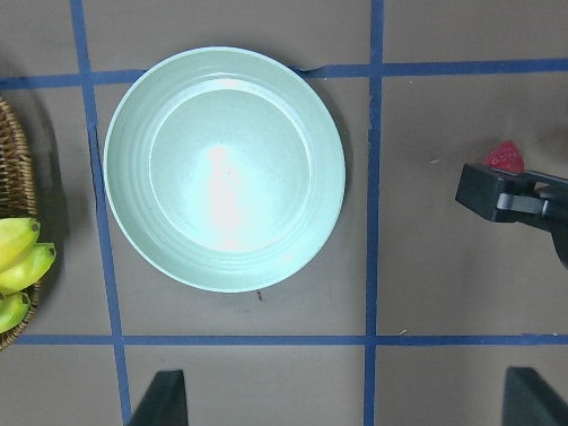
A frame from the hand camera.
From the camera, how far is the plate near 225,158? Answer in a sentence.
In camera coordinates, the plate near 225,158 has a depth of 0.44 metres.
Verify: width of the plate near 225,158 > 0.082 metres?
Yes.
